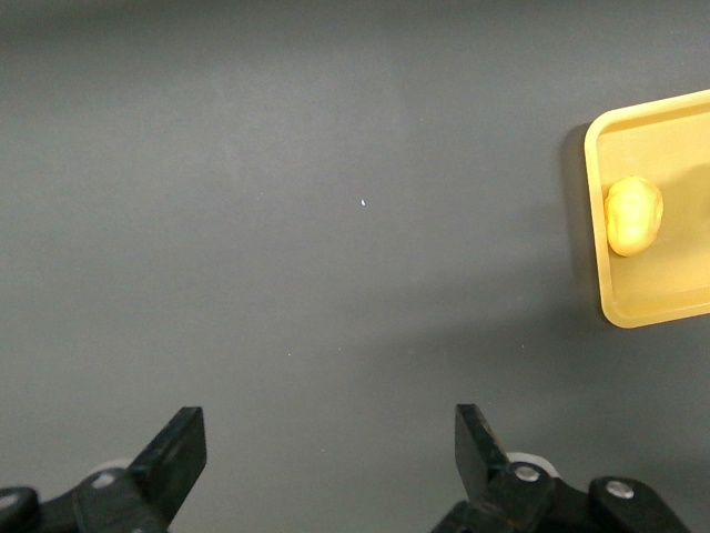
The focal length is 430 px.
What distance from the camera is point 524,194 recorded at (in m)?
0.534

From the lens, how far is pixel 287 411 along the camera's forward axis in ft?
1.915

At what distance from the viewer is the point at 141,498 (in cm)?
9.6

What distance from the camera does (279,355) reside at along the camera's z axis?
57.0cm

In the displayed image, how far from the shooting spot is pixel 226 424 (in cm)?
58.7

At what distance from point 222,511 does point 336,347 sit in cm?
29.8

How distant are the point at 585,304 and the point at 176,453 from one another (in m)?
0.554

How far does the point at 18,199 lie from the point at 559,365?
2.399 feet

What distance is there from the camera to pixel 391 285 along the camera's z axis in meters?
0.554

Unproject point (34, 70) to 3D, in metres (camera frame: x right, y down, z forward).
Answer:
(-0.388, -0.241, 0.512)

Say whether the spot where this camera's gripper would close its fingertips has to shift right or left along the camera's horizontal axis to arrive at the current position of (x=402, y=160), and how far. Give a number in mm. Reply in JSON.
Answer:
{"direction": "right", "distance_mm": 64}

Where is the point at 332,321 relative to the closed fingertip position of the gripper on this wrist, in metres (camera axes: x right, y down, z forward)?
(-0.024, 0.003, 0.398)

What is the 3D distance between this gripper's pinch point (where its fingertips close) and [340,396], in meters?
0.429

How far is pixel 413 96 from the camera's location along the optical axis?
1.691 ft

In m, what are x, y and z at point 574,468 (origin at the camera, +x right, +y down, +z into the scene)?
(0.301, 0.275, 0.595)

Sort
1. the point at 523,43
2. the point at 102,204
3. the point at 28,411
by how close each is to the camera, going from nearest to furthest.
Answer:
the point at 523,43
the point at 102,204
the point at 28,411

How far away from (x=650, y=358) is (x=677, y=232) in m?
0.168

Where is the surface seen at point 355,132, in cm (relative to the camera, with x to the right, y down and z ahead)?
(-0.4, -16.9, 52.3)

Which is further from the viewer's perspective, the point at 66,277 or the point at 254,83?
the point at 66,277

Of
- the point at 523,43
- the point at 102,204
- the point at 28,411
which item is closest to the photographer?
the point at 523,43

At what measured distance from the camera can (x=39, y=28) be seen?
50.5cm

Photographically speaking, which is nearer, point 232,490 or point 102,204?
point 102,204

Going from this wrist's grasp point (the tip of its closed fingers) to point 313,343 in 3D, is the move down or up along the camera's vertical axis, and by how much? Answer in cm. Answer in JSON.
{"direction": "down", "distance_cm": 3.3}

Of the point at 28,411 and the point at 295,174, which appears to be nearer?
the point at 295,174

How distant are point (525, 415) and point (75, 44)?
735mm

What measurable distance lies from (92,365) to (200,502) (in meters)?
0.244

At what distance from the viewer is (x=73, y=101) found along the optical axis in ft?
1.699
